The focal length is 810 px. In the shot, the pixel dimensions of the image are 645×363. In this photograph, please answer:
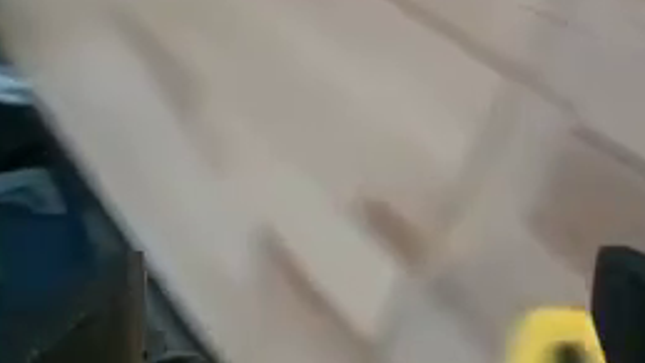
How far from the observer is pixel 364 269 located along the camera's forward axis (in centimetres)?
31.4

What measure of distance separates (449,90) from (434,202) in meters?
0.04

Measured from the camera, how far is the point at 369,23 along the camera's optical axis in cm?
28.9

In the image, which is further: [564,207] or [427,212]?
[427,212]

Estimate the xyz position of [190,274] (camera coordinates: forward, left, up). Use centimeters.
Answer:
(43.5, 7.1, -5.0)

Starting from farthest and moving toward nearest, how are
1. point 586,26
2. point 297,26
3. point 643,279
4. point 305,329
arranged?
1. point 305,329
2. point 297,26
3. point 586,26
4. point 643,279

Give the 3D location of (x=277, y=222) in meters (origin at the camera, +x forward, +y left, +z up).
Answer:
(0.357, 0.020, -0.018)

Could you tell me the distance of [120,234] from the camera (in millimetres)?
502

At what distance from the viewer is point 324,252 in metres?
0.33

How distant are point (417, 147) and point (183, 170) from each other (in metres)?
0.17

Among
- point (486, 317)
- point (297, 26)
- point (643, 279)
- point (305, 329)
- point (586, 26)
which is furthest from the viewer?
point (305, 329)

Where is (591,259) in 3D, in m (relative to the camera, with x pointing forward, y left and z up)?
(0.232, -0.076, -0.022)

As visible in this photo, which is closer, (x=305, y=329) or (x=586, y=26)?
(x=586, y=26)

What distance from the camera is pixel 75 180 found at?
54.9 cm

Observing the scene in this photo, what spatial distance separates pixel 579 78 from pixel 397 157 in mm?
81

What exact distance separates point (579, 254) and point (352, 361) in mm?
125

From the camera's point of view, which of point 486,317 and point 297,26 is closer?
point 486,317

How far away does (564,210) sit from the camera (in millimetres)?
237

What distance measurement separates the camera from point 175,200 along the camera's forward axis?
0.43 metres

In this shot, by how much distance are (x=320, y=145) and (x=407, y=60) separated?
6.2 cm

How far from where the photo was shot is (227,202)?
39.1cm

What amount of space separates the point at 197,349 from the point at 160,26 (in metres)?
0.17

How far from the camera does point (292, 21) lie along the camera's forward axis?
1.070 ft
